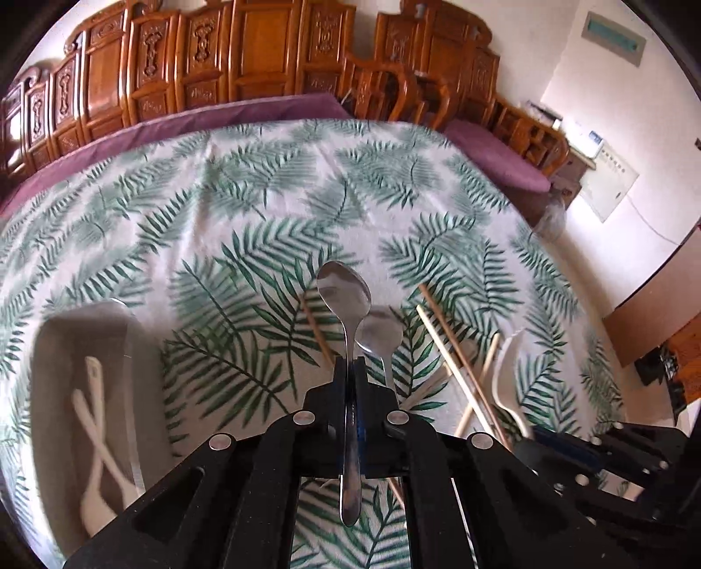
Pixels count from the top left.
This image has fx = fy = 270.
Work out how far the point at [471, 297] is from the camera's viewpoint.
10.3 in
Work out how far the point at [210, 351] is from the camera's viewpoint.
7.3 in
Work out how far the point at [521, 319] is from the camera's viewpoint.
10.2 in
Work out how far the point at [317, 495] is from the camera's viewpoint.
5.7 in
